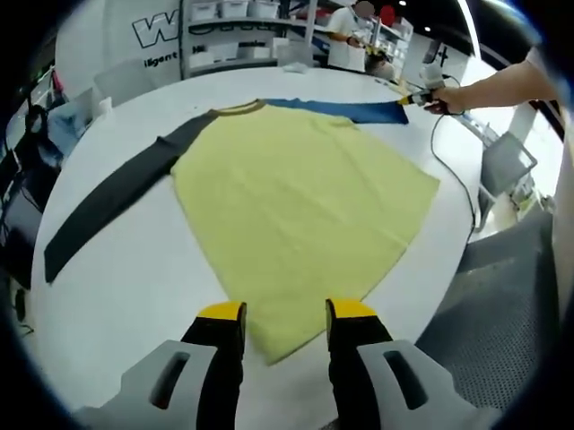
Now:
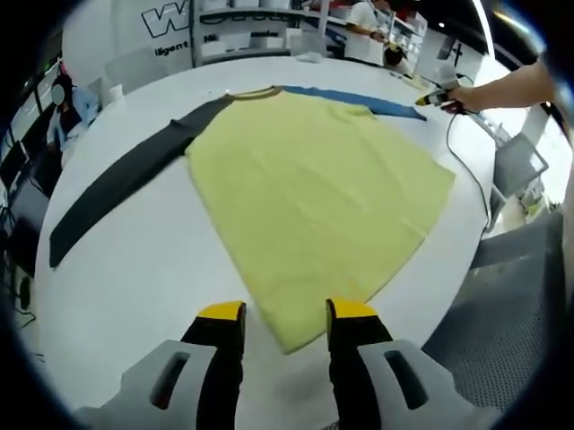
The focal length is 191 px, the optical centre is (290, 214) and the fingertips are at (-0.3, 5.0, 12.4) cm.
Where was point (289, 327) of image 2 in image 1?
[273, 339]
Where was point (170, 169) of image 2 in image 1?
[157, 188]
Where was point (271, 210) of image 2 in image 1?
[252, 228]
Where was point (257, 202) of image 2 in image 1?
[239, 219]
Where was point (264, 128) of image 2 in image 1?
[246, 145]
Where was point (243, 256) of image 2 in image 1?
[227, 273]
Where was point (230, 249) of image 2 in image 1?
[214, 266]
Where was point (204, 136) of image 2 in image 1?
[189, 154]
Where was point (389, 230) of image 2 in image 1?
[369, 242]
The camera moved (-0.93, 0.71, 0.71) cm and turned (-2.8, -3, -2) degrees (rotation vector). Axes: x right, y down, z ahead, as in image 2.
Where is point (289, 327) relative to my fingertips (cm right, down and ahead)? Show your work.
Match in image 1: (273, 339)
Lens distortion: too large to triangulate
Estimated depth ~ 11.9 cm
Right of the camera ~ -0.1 cm
Down from the camera ~ 8.0 cm
From the fingertips = (right, down, depth) - fingertips = (-0.1, 8.0, 11.9) - (-0.3, 5.0, 12.4) = (0.2, 3.0, -0.5) cm
Is that point where the fingertips would close? no
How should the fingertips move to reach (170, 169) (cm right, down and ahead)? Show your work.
Match in image 1: (157, 188)
Lens distortion: too large to triangulate
Estimated depth ~ 20.3 cm
Right of the camera ~ -15.2 cm
Down from the camera ~ -5.7 cm
From the fingertips = (right, down, depth) - fingertips = (-15.2, -5.7, 20.3) - (-0.3, 5.0, 12.4) = (-14.9, -10.7, 7.9) cm
Is that point where the fingertips would close? no
